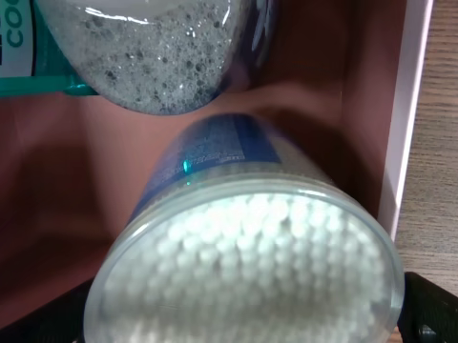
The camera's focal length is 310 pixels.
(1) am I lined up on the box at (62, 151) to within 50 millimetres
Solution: no
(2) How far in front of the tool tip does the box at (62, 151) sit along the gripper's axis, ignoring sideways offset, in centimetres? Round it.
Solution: 10 centimetres
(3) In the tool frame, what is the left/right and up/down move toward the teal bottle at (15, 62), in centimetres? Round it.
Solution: 8 centimetres to the left, then 6 centimetres up
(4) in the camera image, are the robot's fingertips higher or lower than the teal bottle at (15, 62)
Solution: lower
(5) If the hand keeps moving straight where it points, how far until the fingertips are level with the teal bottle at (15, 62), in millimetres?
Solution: 25 millimetres
